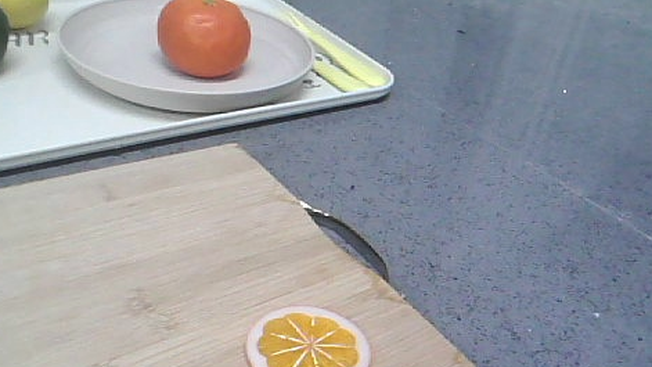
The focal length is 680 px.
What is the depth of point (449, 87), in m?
0.637
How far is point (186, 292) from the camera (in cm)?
34.0
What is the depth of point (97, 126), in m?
0.474
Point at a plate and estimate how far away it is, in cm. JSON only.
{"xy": [110, 39], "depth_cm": 58.4}
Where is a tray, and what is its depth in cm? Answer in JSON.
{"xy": [29, 115], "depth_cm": 46.9}
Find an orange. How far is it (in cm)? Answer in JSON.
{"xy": [202, 27], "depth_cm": 51.6}
